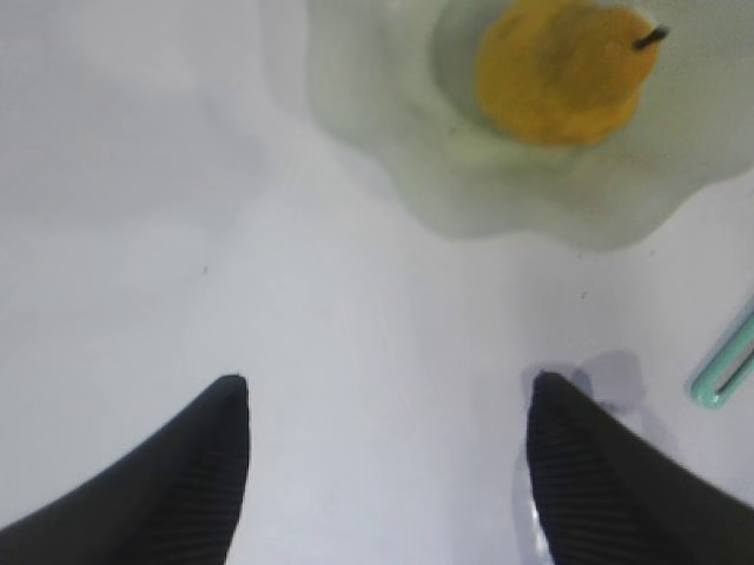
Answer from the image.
Give me the side offset to the pear, measured from the fingertips. Report lengths in centimetres.
=> Maybe 7.3 centimetres to the right.
wrist view, fingers at the pear, up or down?
=> Looks like up.
